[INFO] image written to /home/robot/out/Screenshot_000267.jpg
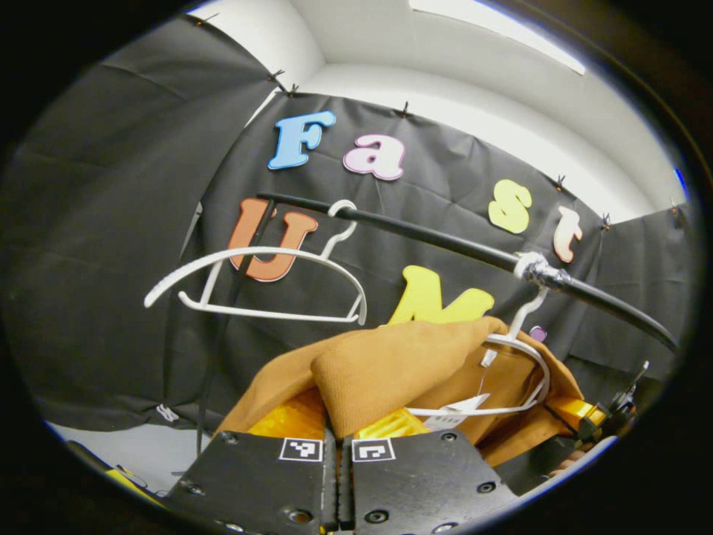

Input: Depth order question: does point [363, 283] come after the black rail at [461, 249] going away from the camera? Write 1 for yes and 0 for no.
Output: 1
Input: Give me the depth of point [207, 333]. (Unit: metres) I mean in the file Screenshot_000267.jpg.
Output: 0.770 metres
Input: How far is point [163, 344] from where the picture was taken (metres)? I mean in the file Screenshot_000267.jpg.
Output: 0.726 metres
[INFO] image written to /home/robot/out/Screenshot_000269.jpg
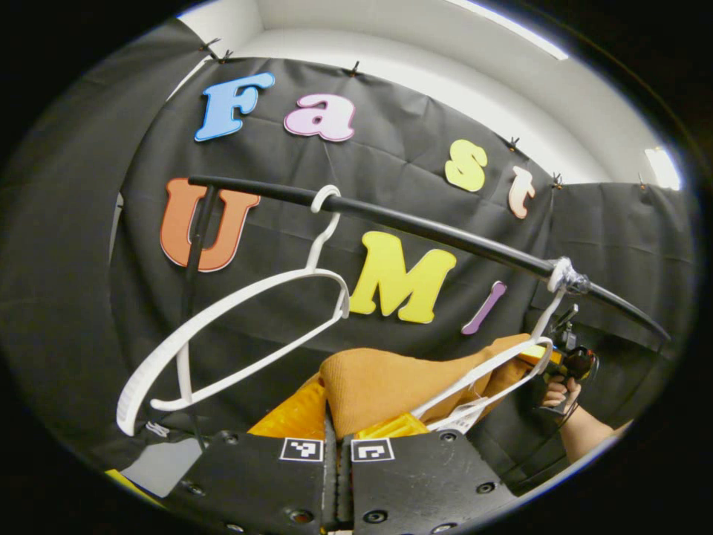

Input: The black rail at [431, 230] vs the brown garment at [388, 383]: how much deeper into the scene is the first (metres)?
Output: 0.078 metres
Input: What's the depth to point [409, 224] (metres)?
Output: 0.189 metres
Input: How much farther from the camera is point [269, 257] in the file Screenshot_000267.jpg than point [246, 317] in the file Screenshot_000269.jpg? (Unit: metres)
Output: 0.124 metres
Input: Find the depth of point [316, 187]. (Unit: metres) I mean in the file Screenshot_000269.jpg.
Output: 0.614 metres
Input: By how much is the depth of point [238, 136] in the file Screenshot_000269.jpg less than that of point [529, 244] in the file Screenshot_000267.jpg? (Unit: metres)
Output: 0.173 metres
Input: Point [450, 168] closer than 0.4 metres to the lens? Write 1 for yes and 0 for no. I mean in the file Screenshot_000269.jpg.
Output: 0
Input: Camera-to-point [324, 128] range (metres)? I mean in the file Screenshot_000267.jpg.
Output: 0.768 metres
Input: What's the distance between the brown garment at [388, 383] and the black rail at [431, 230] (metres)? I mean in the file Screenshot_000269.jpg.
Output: 0.134 metres
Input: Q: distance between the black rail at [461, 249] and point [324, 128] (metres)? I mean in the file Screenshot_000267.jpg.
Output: 0.843 metres
